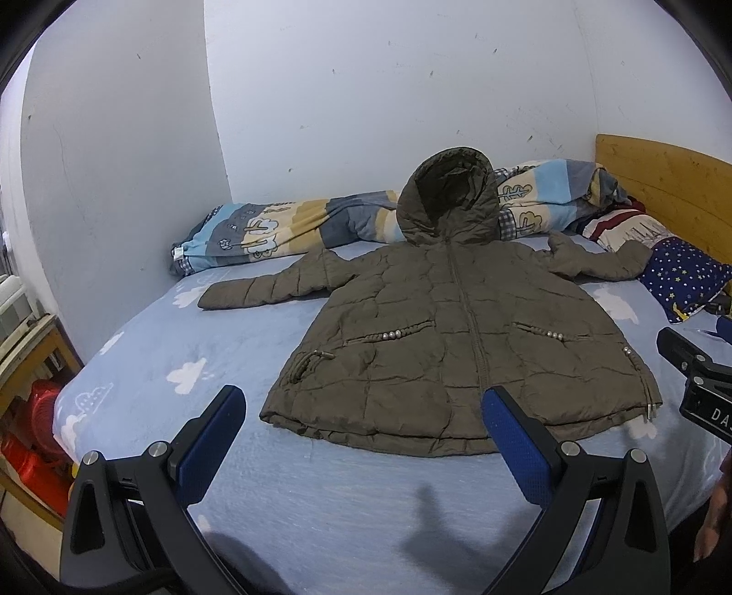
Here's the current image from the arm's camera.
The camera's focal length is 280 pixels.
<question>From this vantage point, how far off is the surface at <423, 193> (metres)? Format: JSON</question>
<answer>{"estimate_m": 0.654}</answer>
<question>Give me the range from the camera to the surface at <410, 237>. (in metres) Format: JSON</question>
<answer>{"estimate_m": 0.712}</answer>
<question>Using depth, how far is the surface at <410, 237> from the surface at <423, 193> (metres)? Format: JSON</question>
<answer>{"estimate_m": 0.121}</answer>
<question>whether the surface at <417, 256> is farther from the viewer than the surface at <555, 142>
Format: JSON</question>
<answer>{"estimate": false}</answer>
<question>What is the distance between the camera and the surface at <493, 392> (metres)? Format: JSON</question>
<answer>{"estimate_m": 0.096}</answer>
